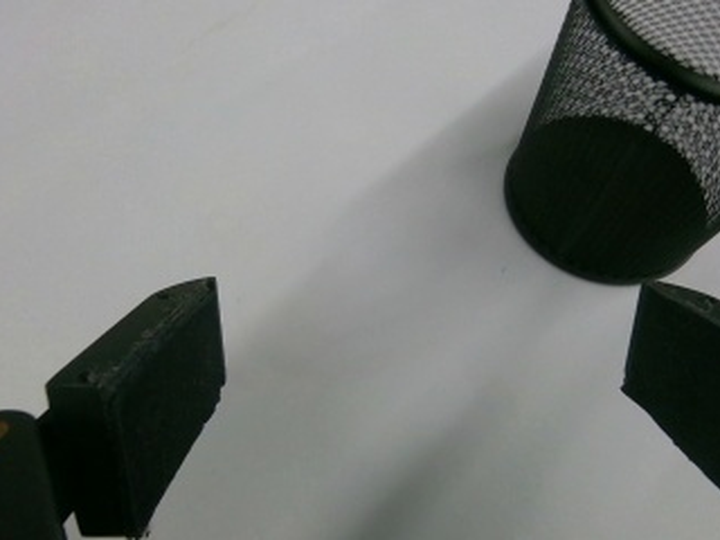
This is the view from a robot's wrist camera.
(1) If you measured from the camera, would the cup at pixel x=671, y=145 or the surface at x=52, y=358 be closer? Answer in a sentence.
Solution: Between the cup at pixel x=671, y=145 and the surface at x=52, y=358, the one that comes first in depth is the cup at pixel x=671, y=145.
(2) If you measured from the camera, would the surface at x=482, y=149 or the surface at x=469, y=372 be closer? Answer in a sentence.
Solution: Between the surface at x=482, y=149 and the surface at x=469, y=372, the one that comes first in depth is the surface at x=469, y=372.
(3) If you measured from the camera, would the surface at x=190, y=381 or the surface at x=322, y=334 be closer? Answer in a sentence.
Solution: Between the surface at x=190, y=381 and the surface at x=322, y=334, the one that comes first in depth is the surface at x=190, y=381.
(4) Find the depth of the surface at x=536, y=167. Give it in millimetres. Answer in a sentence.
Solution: Relative to the camera, the surface at x=536, y=167 sits at a depth of 176 millimetres.
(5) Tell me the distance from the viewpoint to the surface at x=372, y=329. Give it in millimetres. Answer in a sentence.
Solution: In this image, the depth of the surface at x=372, y=329 is roughly 188 millimetres.
